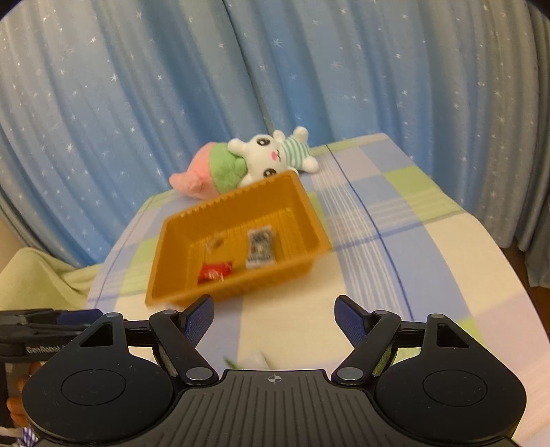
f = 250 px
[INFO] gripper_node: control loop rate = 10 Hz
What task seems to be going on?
Probably sorting small items into a box

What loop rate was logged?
10 Hz

between the checked tablecloth seen at (430, 258) and the orange plastic tray seen at (172, 241) which is further from camera
the orange plastic tray

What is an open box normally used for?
Holding or storing things

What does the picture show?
A black gripper is over a checked tablecloth with an open box holding small packets, and plush toys sit behind it.

